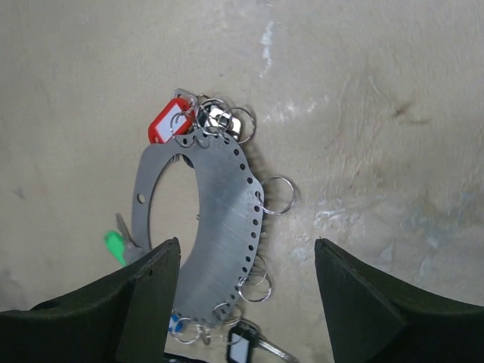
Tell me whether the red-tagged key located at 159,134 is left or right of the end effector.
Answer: left
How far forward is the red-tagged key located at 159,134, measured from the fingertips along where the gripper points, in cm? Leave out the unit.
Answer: 10.9
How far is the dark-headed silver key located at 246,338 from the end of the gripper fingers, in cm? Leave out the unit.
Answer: 13.2
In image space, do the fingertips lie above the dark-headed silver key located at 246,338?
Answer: yes
